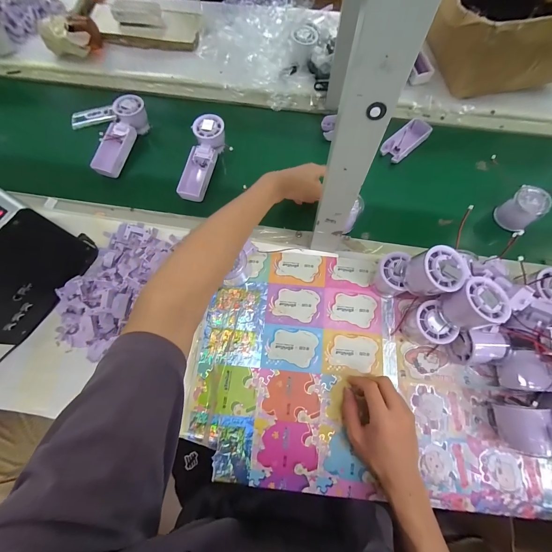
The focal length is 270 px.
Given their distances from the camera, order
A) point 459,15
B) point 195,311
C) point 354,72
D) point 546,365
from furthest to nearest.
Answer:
1. point 459,15
2. point 546,365
3. point 195,311
4. point 354,72

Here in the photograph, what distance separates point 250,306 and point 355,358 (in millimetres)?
179

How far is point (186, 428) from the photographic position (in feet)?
1.231

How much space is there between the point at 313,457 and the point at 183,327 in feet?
0.890

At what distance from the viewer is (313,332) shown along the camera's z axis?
0.414 metres

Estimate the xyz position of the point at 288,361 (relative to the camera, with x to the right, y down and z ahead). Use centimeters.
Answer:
(1.9, 12.8, 40.2)

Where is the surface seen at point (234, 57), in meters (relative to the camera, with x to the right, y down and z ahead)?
(-0.090, -0.466, 0.575)

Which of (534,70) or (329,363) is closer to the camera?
(329,363)

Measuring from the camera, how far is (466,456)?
0.362 m

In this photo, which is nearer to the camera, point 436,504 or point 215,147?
point 436,504

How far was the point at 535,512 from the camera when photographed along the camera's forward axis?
13.86 inches

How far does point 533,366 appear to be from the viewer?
0.350 meters

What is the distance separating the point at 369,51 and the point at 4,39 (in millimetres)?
916

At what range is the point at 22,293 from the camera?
1.218 feet

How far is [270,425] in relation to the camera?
376 mm

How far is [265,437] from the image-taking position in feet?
1.222

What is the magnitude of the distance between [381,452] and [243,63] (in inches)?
28.89

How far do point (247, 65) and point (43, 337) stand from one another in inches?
25.14

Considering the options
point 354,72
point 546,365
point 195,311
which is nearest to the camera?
point 354,72

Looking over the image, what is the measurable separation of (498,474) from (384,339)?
0.707 ft

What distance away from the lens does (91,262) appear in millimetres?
444

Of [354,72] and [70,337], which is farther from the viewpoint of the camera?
[70,337]

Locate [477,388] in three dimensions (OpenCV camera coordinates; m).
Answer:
(0.291, 0.163, 0.388)
